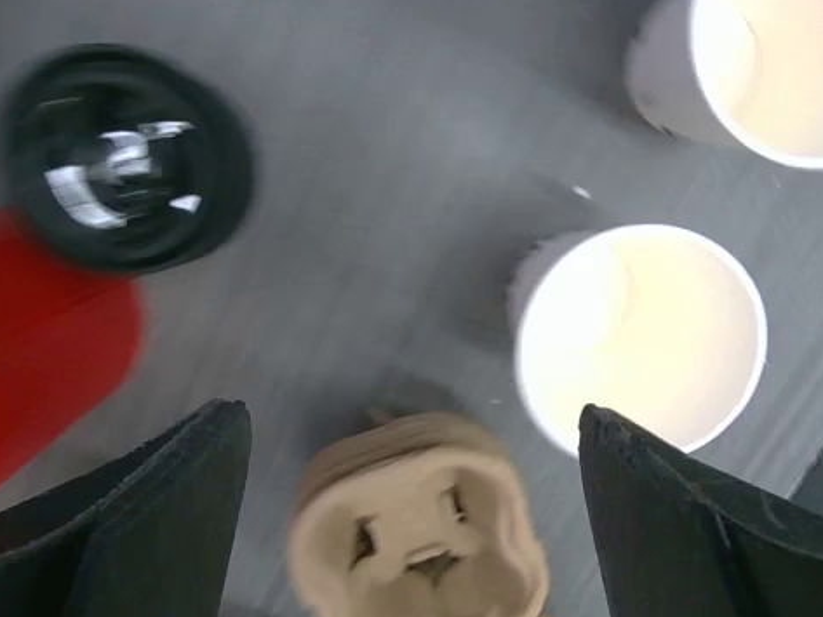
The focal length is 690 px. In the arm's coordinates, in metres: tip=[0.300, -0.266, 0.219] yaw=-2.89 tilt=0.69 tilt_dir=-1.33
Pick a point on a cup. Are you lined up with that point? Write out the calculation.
Cup: pixel (641, 351)
Going straight down, the gripper lands at: (413, 293)
Offset right in the picture ~ 0.095 m
Offset up in the picture ~ -0.017 m
Picture right, in the arm's axes = (cos(yaw), sin(yaw)) = (cos(-2.89), sin(-2.89)) = (-0.969, -0.249)
Picture up, in the arm's axes = (-sin(yaw), cos(yaw)) = (0.249, -0.969)
Move = offset right * picture right + offset up * picture up = 0.095 * (-0.969, -0.249) + (-0.017) * (0.249, -0.969) = (-0.096, -0.007) m
Target = tip + move = (0.300, -0.266) + (-0.096, -0.007) = (0.204, -0.273) m
Length of the move = sqrt((-0.096)**2 + (-0.007)**2) = 0.096 m
Lined up (within 0.02 m)? 0.096 >= 0.02, so no
